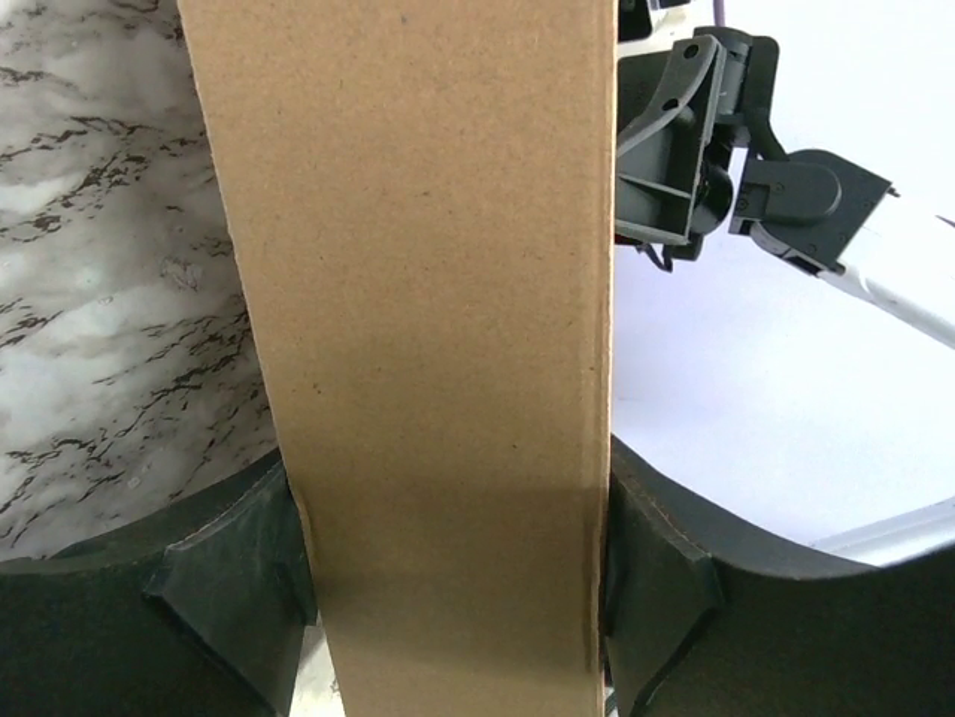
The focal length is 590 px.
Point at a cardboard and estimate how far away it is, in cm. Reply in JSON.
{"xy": [412, 150], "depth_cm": 8.8}
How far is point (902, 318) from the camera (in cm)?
36.1
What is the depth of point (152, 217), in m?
0.132
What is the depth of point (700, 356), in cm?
64.4
